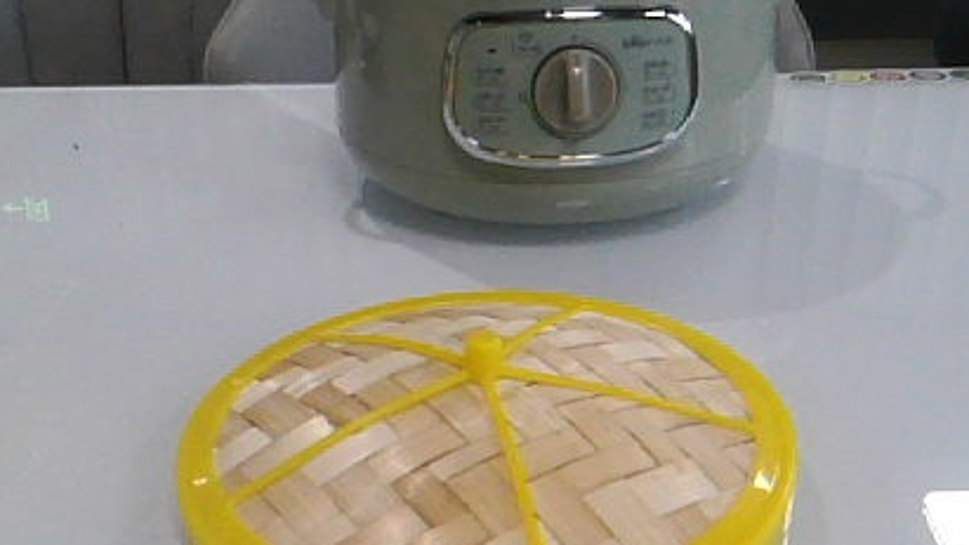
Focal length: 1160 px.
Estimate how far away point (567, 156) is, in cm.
56.0
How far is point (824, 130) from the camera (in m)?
0.751
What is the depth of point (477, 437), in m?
0.386
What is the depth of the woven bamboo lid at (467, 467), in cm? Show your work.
Actual span ≈ 21.3 cm
Endpoints: (179, 479), (796, 455)
Apparent span = √((796 − 179)² + (479 − 455)²) = 617 px
Depth = focal length × actual span ÷ apparent span = 1160 × 21.3 ÷ 617 = 40.0 cm
